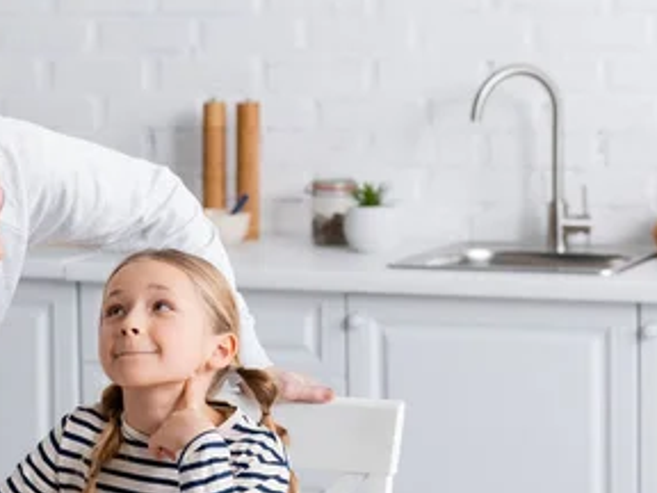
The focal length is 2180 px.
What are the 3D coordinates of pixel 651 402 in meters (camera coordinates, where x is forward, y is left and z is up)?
(3.95, -0.58, -0.28)

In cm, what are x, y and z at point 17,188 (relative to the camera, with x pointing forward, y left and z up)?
(264, 38, 7)

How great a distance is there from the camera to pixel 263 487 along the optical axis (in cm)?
241

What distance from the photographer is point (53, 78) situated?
4819mm

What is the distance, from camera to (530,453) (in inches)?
159

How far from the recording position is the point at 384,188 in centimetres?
445

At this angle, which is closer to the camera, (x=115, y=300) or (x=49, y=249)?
(x=115, y=300)

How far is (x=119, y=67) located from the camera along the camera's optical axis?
4780 mm

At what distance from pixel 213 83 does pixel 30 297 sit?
701 millimetres

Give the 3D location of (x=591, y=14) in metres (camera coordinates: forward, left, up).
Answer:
(4.44, -0.53, 0.46)

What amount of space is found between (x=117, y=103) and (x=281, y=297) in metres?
0.85

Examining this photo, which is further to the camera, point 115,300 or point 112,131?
point 112,131

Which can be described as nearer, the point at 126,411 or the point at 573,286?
the point at 126,411

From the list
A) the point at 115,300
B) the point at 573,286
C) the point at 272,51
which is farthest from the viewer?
the point at 272,51

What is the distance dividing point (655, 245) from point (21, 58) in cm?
145

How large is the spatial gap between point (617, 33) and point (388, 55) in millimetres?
480

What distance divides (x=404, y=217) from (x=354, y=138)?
0.66 ft

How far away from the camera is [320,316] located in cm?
413

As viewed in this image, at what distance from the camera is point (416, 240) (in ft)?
15.1

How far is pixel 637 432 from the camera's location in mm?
3969

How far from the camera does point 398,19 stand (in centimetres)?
457

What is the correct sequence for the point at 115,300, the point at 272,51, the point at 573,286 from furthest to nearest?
the point at 272,51 → the point at 573,286 → the point at 115,300

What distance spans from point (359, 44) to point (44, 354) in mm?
938
